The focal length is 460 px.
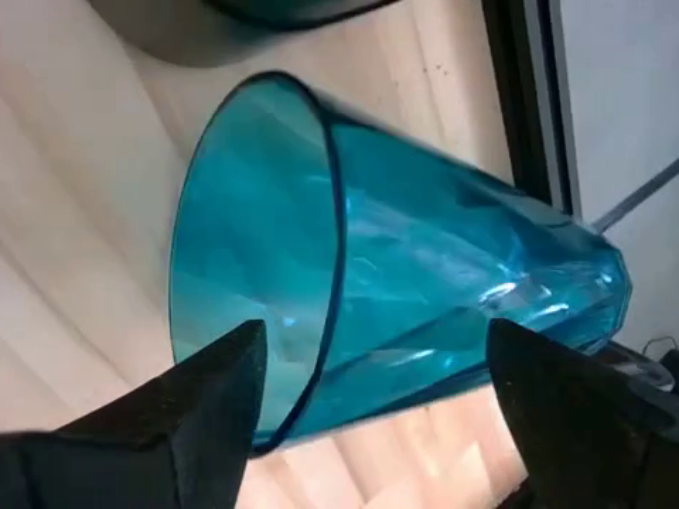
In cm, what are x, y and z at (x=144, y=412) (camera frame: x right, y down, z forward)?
(-2.7, 2.2, 6.3)

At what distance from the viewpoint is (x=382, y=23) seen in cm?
16.1

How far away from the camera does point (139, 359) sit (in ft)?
0.50

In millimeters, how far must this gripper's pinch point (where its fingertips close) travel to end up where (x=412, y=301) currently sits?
14

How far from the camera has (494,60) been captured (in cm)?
18.9

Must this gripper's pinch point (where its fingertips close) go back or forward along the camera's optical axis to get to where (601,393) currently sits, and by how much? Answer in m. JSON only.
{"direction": "back", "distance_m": 0.041}

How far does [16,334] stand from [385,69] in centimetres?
14.7

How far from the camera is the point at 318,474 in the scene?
20.7 cm

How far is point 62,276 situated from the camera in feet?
0.44

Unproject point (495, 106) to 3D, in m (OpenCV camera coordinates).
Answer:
(0.067, -0.063, 0.197)

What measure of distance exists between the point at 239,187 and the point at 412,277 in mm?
58

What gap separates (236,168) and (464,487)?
23.5cm

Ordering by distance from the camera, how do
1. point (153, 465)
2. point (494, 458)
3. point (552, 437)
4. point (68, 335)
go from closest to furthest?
point (153, 465)
point (552, 437)
point (68, 335)
point (494, 458)

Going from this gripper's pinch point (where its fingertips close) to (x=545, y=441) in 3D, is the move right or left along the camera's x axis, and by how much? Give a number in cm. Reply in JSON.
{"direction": "right", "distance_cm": 2.7}

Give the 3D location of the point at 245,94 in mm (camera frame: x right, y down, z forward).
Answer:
(-27, -46, 133)

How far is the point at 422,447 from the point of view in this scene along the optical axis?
23.8 cm

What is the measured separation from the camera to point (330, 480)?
212 mm

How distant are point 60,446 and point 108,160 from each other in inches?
4.33

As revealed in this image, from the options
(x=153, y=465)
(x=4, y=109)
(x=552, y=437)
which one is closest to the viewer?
(x=153, y=465)

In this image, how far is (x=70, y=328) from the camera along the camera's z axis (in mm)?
139

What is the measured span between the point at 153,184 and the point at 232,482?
0.302ft

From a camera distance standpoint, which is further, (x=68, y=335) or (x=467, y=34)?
(x=467, y=34)

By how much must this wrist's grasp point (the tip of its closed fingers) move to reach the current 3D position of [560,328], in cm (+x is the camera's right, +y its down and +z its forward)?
(4.9, 0.1, 1.4)

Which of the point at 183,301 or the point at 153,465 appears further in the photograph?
the point at 183,301

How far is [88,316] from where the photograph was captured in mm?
140

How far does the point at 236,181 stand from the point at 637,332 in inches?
94.21
